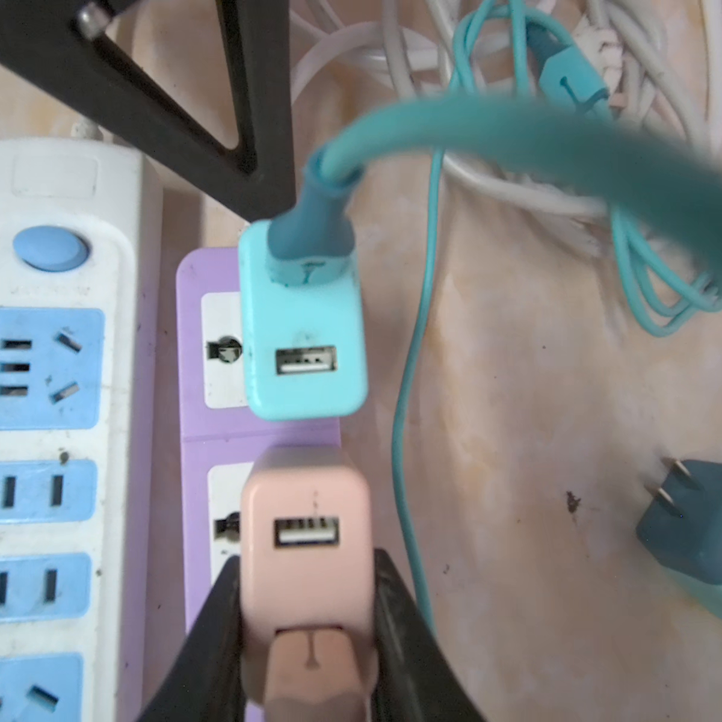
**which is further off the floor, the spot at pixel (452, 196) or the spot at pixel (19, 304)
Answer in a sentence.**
The spot at pixel (19, 304) is higher.

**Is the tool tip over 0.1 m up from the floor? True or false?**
false

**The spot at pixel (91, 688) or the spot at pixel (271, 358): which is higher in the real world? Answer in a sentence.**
The spot at pixel (271, 358) is higher.

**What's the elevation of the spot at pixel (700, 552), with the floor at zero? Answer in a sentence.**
Its height is 0.023 m.

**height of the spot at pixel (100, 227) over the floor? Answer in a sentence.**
Its height is 0.029 m.

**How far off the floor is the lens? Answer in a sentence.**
The camera is at 0.158 m.

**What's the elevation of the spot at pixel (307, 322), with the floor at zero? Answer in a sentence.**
It's 0.077 m up.

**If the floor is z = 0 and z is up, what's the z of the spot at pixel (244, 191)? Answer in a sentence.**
Its height is 0.049 m.

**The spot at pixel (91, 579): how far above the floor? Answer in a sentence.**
Its height is 0.029 m.

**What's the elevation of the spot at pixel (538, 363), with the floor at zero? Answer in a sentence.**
Its height is 0.000 m.

